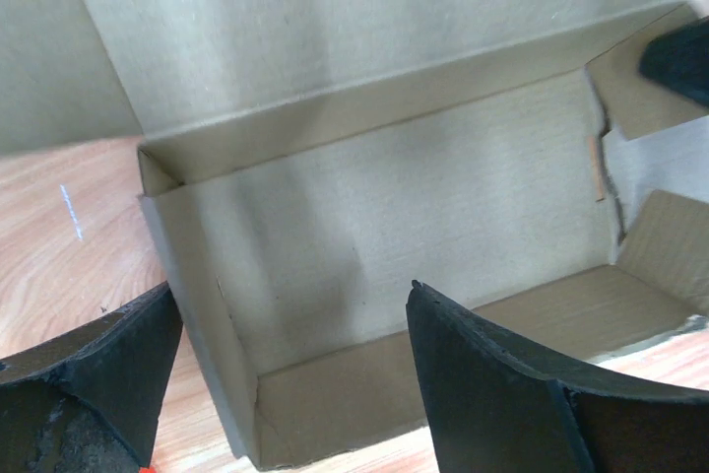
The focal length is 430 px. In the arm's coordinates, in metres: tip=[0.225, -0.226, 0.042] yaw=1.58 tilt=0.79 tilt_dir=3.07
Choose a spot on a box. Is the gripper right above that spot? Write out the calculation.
Box: at (425, 176)
Where the gripper would land: (289, 273)
Error right in the image ≈ 0.057 m
Error up in the image ≈ 0.041 m
Image right, in the arm's axes = (cos(yaw), sin(yaw)) = (cos(1.58), sin(1.58)) = (-0.009, 1.000)
Image up, in the arm's axes = (-sin(yaw), cos(yaw)) = (-1.000, -0.009)
Move = error right · image right + error up · image up = 0.057 · (-0.009, 1.000) + 0.041 · (-1.000, -0.009) = (-0.042, 0.057) m
New position = tip + move = (0.225, -0.226) + (-0.042, 0.057) = (0.183, -0.169) m
Length of the move = √((-0.042)² + 0.057²) = 0.071 m
Lined up (within 0.02 m)? 0.071 ≥ 0.02, so no
